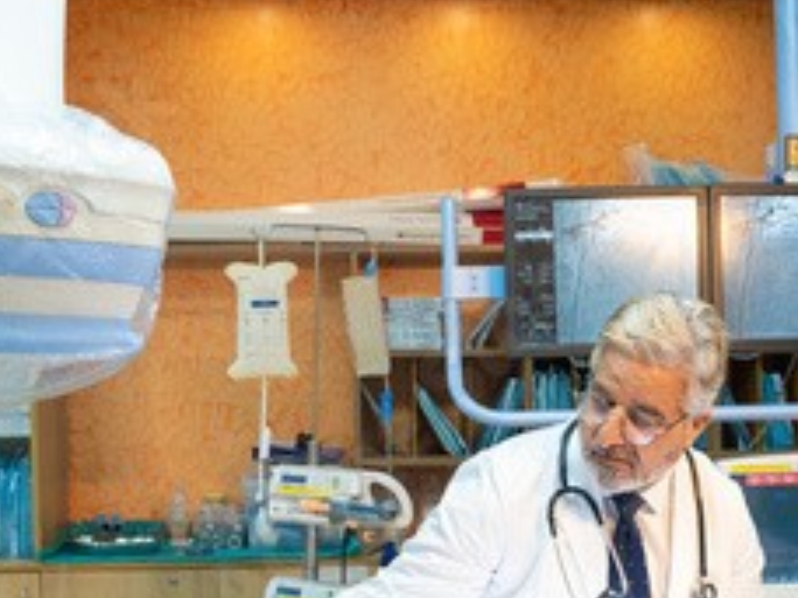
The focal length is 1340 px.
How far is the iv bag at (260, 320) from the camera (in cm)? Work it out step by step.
Endpoints: (260, 265), (262, 378)
True size ≈ 31.7 cm
Apparent size = sqrt((262 - 260)^2 + (378 - 265)^2) = 113 px
Distance = focal length * true size / apparent size = 1340 * 31.7 / 113 = 375.9 cm
